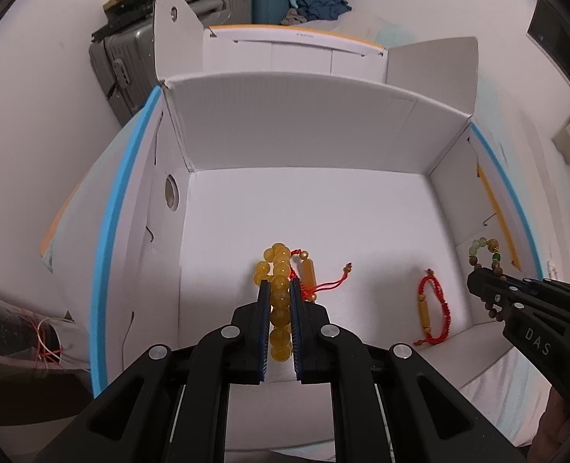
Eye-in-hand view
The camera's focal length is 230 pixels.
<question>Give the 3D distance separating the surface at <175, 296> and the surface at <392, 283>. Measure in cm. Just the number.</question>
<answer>20.9</answer>
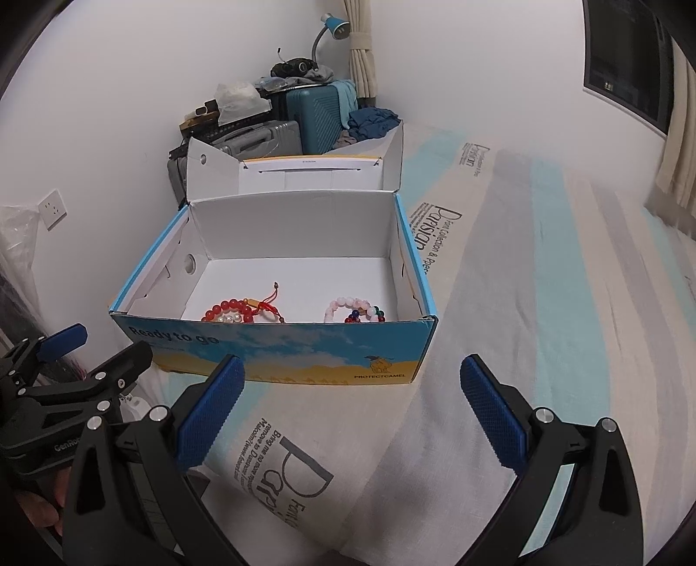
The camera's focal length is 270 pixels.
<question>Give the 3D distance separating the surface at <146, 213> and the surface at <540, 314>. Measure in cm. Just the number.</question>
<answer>110.9</answer>
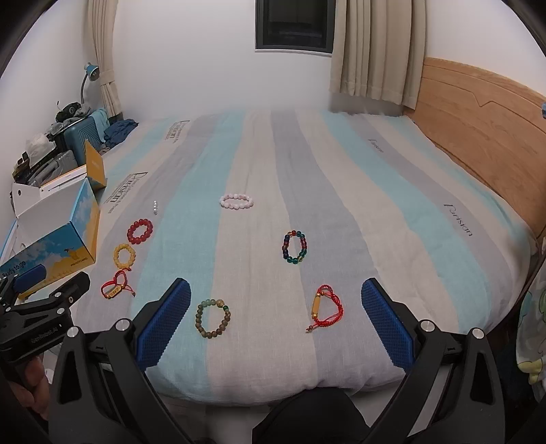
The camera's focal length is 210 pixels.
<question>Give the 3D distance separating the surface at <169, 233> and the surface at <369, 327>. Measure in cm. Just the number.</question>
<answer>41.9</answer>
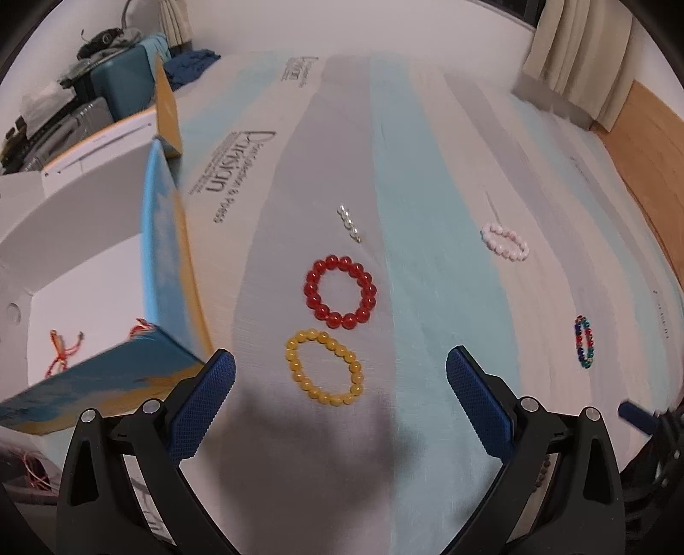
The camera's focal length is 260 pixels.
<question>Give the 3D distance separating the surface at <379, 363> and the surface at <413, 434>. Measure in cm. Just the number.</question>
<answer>7.2</answer>
